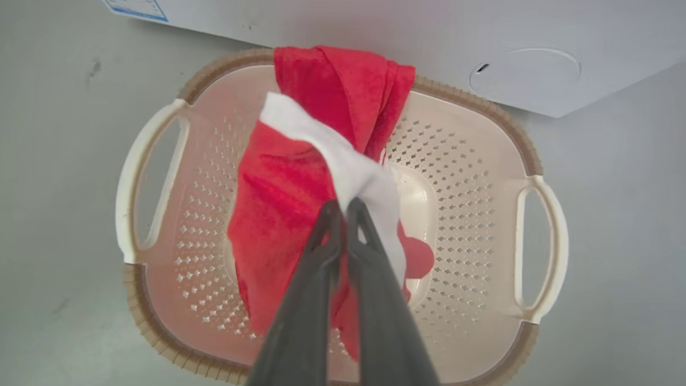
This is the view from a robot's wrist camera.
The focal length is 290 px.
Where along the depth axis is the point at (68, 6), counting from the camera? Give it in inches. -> approximately 14.5 inches
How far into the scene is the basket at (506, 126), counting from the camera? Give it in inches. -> approximately 9.6 inches
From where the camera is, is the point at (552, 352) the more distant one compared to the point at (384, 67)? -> yes
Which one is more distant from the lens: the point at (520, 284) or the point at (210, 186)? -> the point at (210, 186)
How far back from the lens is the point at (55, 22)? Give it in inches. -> approximately 14.4 inches
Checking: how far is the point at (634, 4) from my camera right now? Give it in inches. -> approximately 8.2 inches
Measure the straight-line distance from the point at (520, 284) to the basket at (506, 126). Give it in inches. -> approximately 5.2 inches
